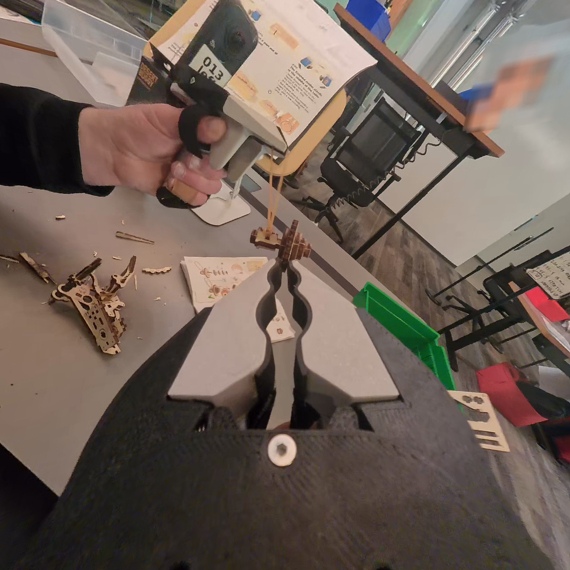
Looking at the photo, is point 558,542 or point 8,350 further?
point 558,542

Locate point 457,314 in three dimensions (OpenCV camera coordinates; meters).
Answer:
(2.172, 0.371, 3.004)

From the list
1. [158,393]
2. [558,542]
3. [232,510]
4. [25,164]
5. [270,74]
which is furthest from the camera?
[558,542]

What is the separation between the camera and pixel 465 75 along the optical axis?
3.109 meters

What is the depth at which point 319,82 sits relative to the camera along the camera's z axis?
18.17 inches

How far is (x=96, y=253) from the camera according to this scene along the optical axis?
340 millimetres

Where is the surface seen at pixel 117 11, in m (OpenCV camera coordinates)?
(-2.035, -3.318, 2.904)

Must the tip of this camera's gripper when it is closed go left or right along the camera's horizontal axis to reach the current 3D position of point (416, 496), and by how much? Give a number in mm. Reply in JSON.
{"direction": "right", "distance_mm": 23}

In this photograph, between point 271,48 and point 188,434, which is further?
point 271,48

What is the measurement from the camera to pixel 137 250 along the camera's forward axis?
0.379 metres

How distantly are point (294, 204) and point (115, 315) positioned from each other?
222.6cm

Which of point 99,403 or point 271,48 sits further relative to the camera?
point 271,48

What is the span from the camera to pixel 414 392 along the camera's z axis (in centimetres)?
6.5

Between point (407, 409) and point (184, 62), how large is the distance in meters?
0.350

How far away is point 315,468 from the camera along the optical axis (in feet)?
0.154

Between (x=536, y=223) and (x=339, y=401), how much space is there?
18.751 feet

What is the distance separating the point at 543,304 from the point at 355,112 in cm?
383.8

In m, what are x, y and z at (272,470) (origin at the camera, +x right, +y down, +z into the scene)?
(-0.002, 0.036, 0.046)

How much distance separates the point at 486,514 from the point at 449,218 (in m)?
4.962

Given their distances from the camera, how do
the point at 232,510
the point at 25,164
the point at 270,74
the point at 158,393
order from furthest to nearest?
1. the point at 270,74
2. the point at 25,164
3. the point at 158,393
4. the point at 232,510

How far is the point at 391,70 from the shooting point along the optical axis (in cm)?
135.2

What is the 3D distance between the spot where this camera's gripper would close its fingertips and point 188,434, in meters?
0.113

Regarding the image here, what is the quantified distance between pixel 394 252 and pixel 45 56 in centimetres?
334.4

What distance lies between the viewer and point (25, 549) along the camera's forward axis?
174 millimetres

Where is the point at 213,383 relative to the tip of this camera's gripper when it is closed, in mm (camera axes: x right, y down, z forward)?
(-20, 42, -86)

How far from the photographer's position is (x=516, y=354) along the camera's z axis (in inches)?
129.75

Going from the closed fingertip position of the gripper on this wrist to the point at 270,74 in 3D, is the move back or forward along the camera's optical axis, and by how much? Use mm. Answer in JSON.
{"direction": "forward", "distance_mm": 298}
